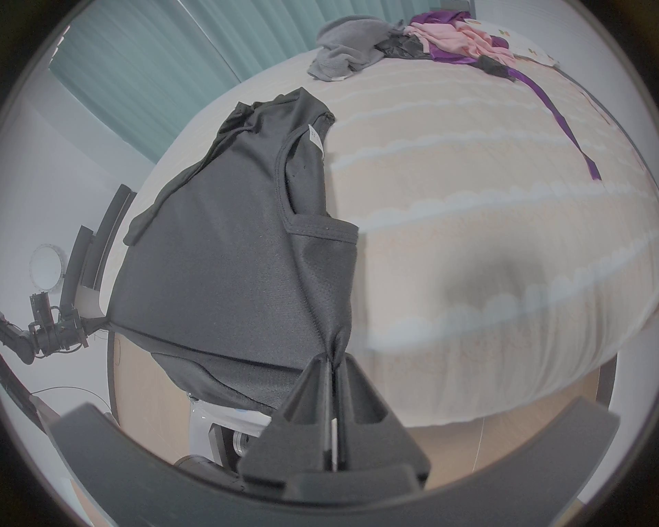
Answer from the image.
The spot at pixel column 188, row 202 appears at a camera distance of 8.4 inches.
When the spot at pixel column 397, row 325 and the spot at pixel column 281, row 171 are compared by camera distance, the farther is the spot at pixel column 281, row 171.
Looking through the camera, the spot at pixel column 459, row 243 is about 3.8 inches away.
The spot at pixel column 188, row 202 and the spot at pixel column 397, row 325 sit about 11.9 inches from each other.
